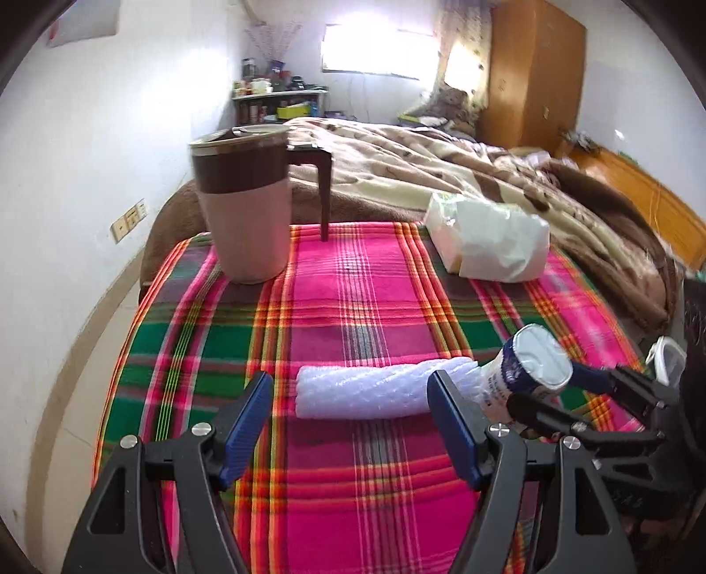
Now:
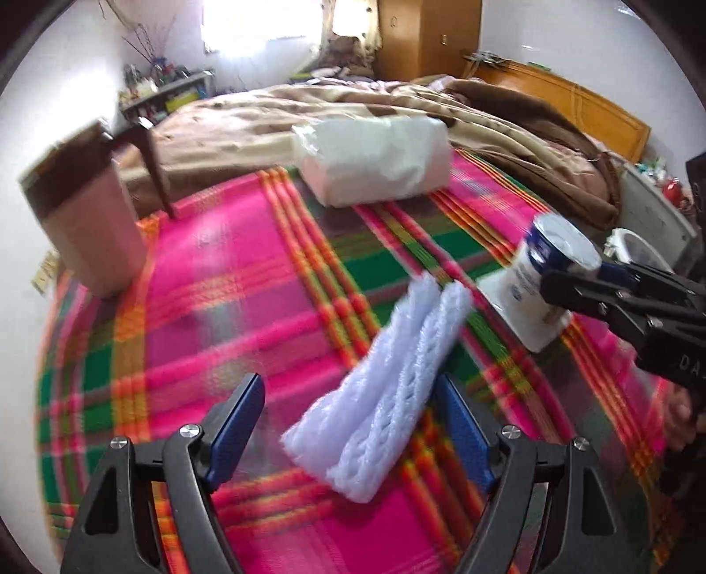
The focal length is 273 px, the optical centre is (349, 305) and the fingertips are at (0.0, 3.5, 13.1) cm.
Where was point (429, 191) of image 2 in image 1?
[526, 280]
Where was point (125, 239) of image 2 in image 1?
[280, 240]
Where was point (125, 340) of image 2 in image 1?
[265, 327]
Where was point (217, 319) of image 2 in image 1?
[358, 337]
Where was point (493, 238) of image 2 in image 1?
[564, 330]
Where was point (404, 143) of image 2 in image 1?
[517, 236]
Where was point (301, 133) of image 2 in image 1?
[440, 202]
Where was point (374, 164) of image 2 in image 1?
[493, 250]
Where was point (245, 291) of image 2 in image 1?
[383, 322]
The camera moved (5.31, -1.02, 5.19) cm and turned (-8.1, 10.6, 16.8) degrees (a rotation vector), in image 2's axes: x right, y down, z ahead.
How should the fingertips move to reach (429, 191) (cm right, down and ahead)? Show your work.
Match in image 1: (526, 280)
Lens distortion: too large to triangulate
Estimated depth ≈ 22.6 cm
Right of the camera ≈ 7.4 cm
Down from the camera ≈ -10.4 cm
Offset = (right, down, depth) - fingertips = (7.4, -10.4, 22.6) - (0.0, 3.5, 13.1) = (7.4, -13.9, 9.5) cm
Is that point where the fingertips would close? no
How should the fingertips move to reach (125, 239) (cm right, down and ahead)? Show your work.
Match in image 1: (280, 240)
Lens distortion: too large to triangulate
Estimated depth ≈ 14.8 cm
Right of the camera ≈ -16.7 cm
Down from the camera ≈ -4.9 cm
Offset = (right, down, depth) - fingertips = (-16.7, -4.9, 14.8) - (0.0, 3.5, 13.1) = (-16.7, -8.4, 1.7) cm
Is that point where the fingertips would close? no
